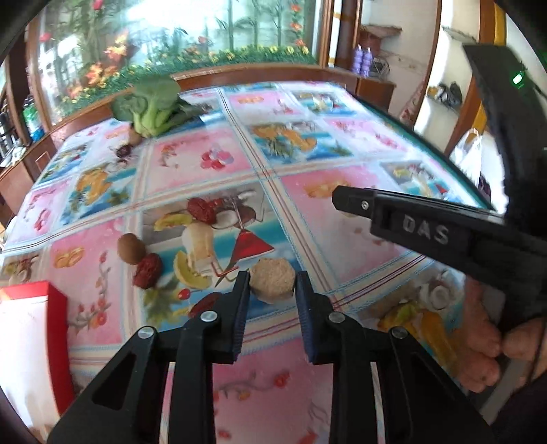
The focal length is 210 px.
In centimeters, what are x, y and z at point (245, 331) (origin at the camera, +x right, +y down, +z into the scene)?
(-1.6, 6.5, 11.7)

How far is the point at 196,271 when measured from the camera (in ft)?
0.47

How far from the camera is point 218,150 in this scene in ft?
0.80

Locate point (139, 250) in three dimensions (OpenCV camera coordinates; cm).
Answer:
(-9.8, 1.9, 13.5)

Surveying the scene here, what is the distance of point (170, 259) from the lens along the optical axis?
0.482 ft

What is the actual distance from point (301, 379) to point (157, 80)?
394 mm

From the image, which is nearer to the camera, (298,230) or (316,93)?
(298,230)

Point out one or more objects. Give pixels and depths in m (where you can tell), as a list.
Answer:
- brown kiwi (131,248): 0.129 m
- red box (56,301)
- fruit-print tablecloth (342,239): 0.165 m
- pale hexagonal cake (272,279): 0.114 m

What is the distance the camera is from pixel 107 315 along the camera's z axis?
110 mm

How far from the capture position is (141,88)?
224 mm

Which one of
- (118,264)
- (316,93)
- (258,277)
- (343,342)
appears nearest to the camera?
(343,342)

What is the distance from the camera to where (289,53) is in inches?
37.31

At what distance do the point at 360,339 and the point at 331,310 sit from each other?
0.02 m

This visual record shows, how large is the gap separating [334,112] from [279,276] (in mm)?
375

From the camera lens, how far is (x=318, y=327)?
0.238 feet

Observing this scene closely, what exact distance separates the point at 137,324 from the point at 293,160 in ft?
0.73

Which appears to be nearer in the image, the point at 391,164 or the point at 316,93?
the point at 391,164

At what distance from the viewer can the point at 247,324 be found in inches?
4.73
